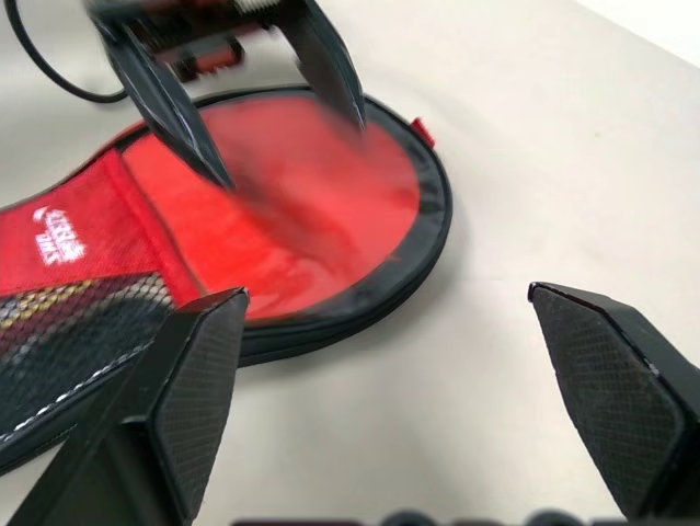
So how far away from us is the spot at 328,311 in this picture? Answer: About 0.19 meters.
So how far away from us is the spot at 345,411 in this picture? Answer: About 0.19 meters.
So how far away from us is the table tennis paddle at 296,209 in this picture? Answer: About 0.22 meters.
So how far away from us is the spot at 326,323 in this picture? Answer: About 0.19 meters.
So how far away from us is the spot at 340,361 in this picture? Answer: About 0.20 meters.
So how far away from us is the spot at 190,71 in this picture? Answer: About 0.19 meters.
